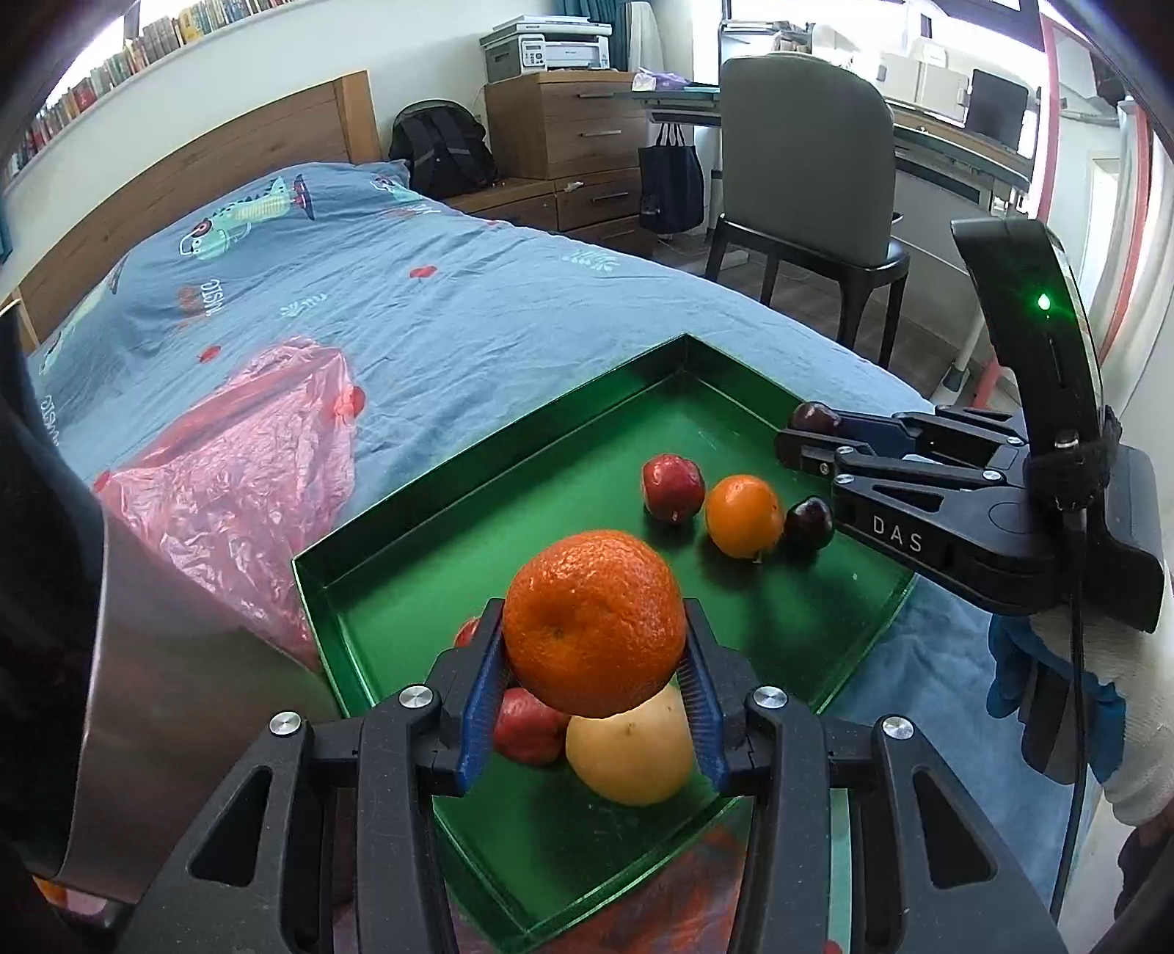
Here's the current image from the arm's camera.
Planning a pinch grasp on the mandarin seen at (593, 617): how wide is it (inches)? 1.6
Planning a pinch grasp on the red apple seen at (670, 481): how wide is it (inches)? 1.3
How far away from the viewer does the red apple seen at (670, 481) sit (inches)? 8.7
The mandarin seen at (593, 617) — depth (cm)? 8.9
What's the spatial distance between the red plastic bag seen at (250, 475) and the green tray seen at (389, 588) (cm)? 17.4
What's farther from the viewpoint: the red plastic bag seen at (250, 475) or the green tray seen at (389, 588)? red plastic bag
